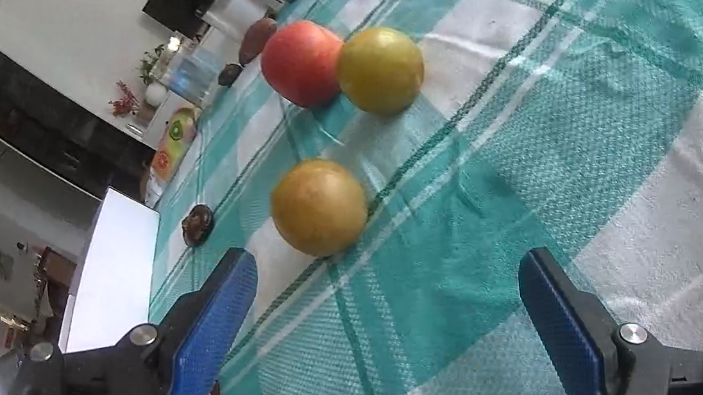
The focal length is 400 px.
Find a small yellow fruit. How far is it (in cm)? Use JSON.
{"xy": [381, 69], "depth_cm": 20.8}
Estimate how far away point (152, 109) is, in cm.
285.8
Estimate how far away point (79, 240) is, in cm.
332.7
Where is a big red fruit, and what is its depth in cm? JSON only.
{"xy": [299, 58], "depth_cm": 26.5}
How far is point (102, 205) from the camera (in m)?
0.480
